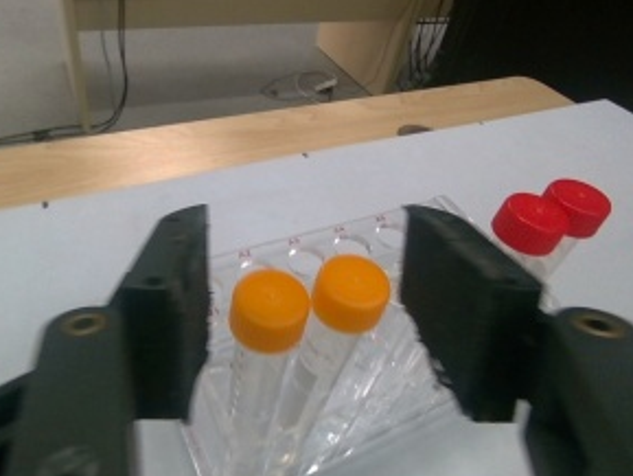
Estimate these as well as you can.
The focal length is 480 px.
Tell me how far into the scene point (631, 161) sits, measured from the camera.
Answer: Point (631, 161) sits about 483 millimetres away.
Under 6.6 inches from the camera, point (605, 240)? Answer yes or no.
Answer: no
